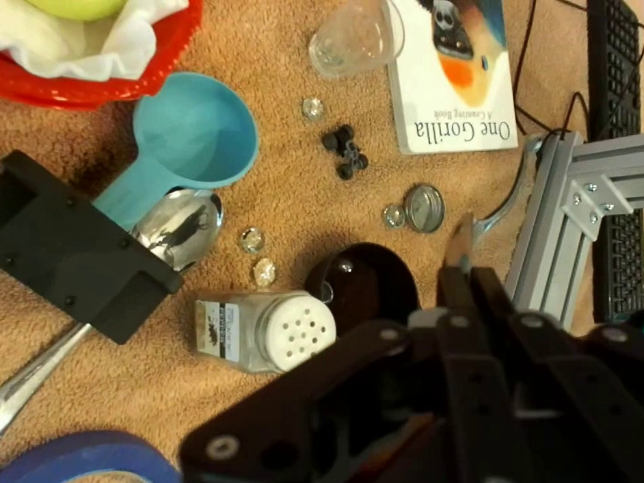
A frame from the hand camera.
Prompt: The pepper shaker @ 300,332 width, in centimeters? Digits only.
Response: 4.1

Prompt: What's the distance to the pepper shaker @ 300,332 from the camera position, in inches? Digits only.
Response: 9.9

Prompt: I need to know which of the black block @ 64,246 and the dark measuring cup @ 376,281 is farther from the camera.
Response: dark measuring cup

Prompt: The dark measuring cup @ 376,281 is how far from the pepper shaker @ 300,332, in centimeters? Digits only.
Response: 16.4

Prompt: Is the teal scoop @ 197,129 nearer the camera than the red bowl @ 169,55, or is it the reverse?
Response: red bowl

